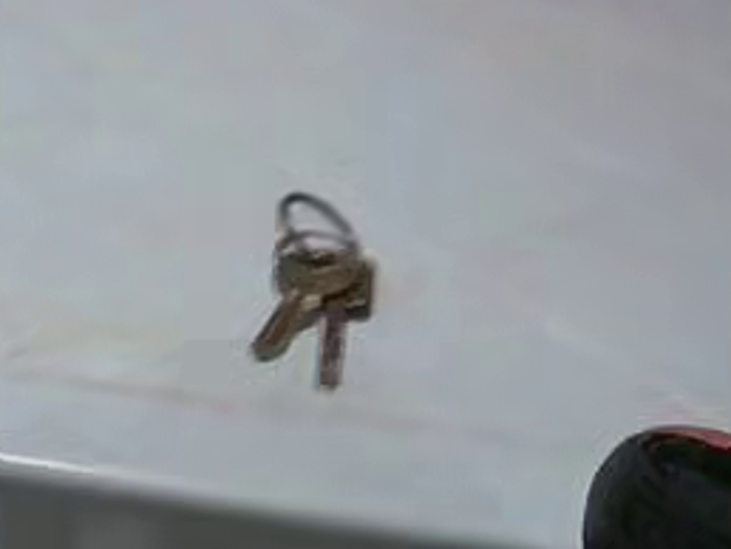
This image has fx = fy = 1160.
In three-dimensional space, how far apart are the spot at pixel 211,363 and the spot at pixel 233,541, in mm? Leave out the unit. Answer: 46
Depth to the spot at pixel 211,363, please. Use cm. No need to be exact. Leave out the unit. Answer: 25
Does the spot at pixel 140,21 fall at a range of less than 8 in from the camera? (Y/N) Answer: N.
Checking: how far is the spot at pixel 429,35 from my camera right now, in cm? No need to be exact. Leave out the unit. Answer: 46
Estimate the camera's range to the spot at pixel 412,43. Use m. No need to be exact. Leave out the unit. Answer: 0.45
